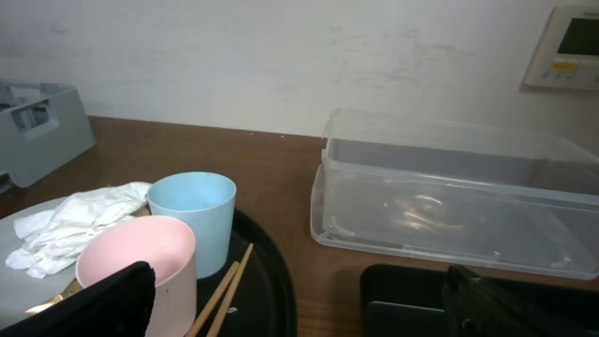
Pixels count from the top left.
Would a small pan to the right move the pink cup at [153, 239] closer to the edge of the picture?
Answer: yes
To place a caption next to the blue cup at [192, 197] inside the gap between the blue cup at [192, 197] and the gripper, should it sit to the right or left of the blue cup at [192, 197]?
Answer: right
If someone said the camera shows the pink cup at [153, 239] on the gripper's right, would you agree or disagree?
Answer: disagree
